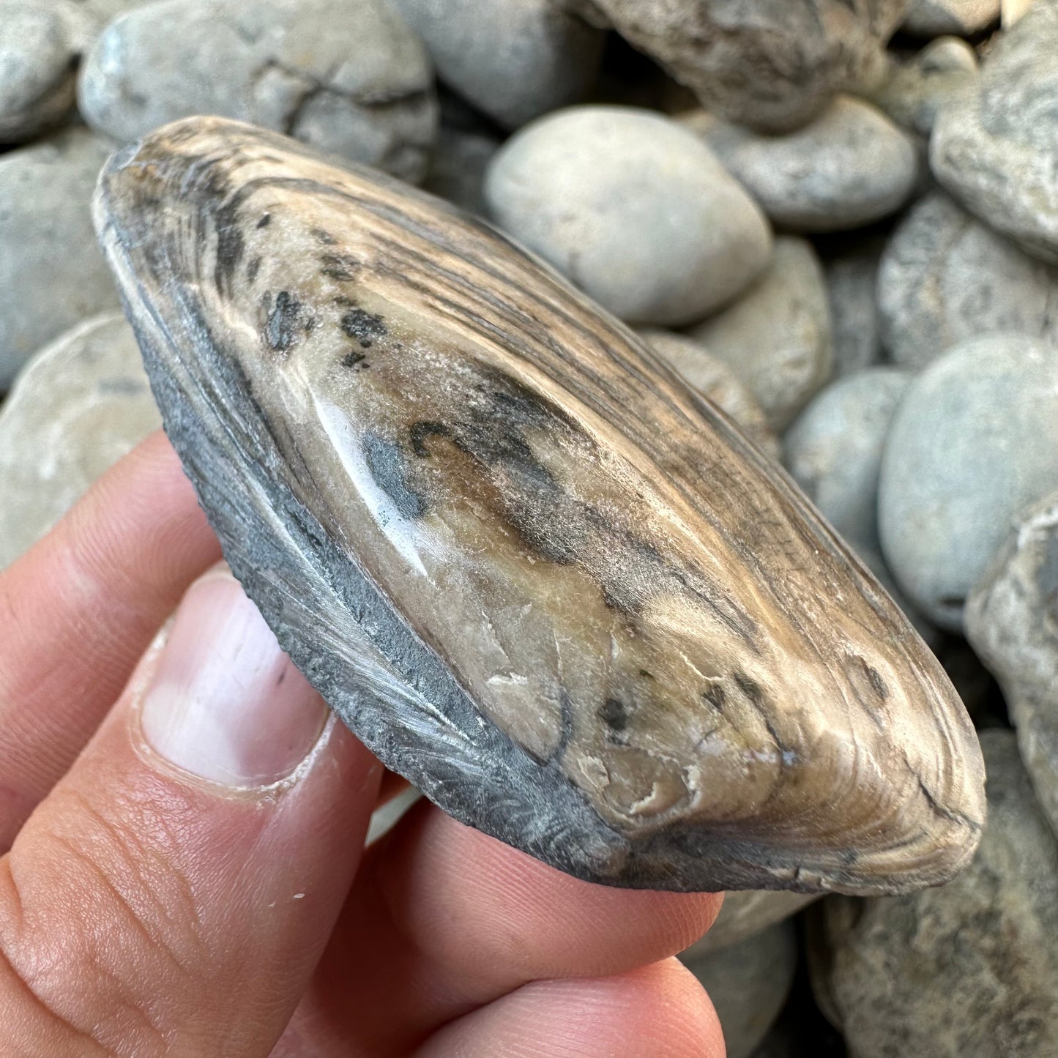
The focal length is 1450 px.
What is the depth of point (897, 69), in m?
0.247
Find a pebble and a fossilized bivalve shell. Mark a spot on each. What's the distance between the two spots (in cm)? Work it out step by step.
Pebble: pixel (630, 211), depth ≈ 20.5 cm
Fossilized bivalve shell: pixel (527, 537), depth ≈ 9.0 cm
Offset across the image ≈ 4.8 cm
Depth offset = 20.5 - 9.0 = 11.5 cm
Total distance = √(offset across the image² + depth offset²) = √(4.8² + 11.5²) = 12.5 cm
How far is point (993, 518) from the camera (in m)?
0.183
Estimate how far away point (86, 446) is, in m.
0.184
